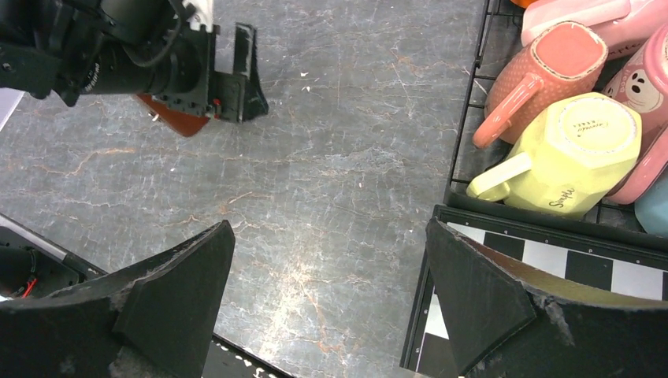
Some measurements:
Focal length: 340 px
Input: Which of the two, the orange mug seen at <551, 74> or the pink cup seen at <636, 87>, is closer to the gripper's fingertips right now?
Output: the orange mug
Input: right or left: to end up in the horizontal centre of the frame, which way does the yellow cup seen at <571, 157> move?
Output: left
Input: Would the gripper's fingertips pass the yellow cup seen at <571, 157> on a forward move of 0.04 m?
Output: no
